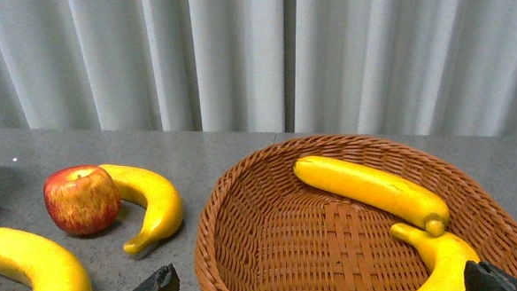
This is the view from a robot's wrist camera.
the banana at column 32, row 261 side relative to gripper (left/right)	left
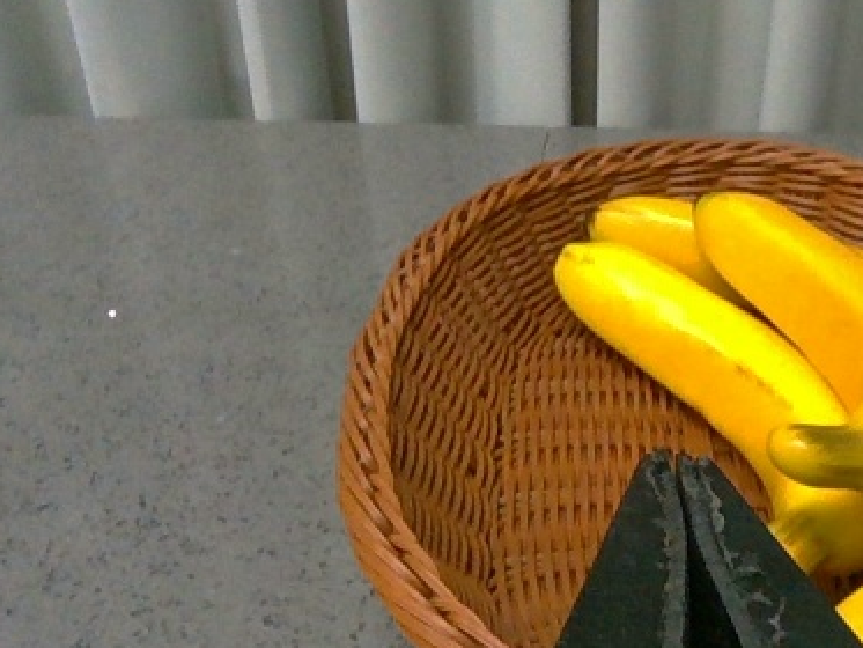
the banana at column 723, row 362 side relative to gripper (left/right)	right
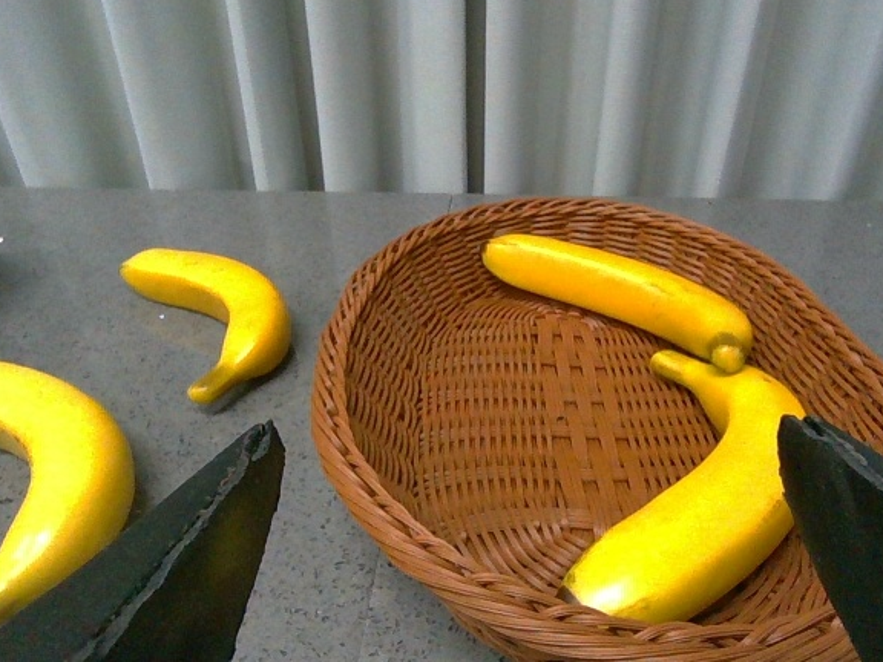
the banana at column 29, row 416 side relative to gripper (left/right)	left
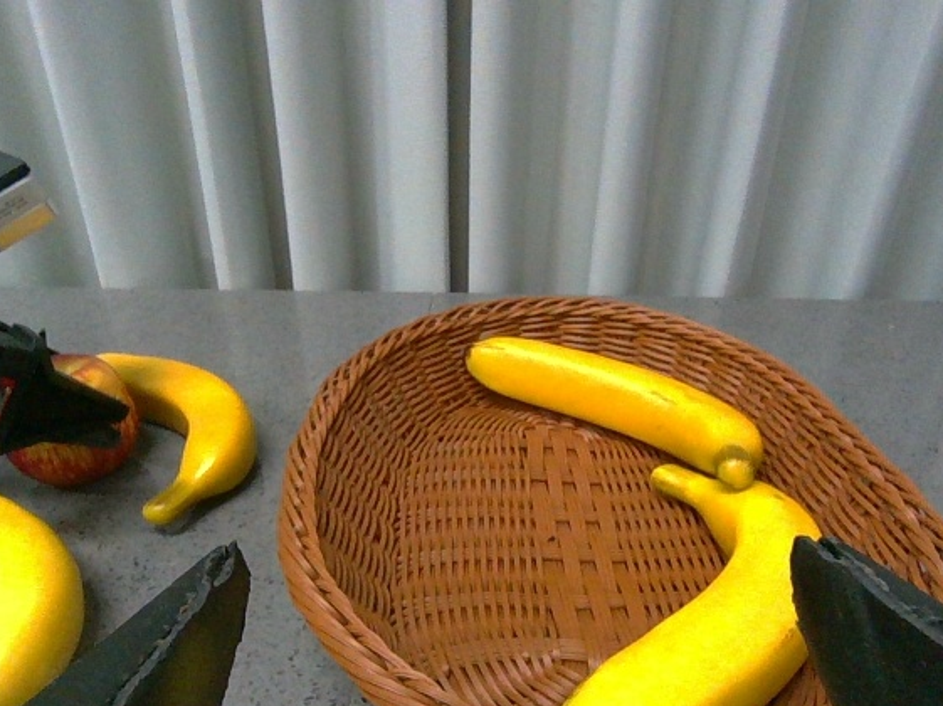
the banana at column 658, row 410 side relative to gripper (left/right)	right
